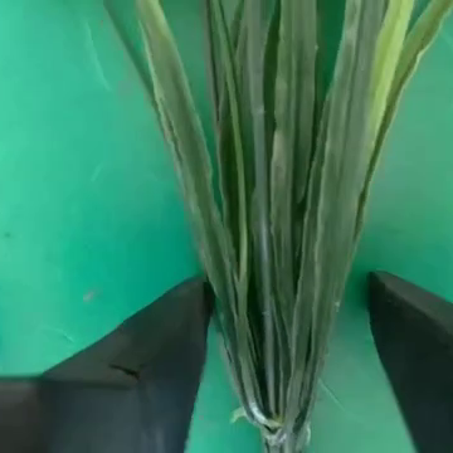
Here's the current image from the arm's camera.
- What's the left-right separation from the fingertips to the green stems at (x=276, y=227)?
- With respect to the gripper tips, the lateral displacement of the green stems at (x=276, y=227) is 0.3 cm left.
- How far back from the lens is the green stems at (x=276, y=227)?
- The green stems at (x=276, y=227) appears at a camera distance of 9.4 cm.
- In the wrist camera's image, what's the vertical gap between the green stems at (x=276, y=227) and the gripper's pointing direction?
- The vertical component of the green stems at (x=276, y=227)'s offset from the gripper axis, in the wrist image, is 2.2 cm up.
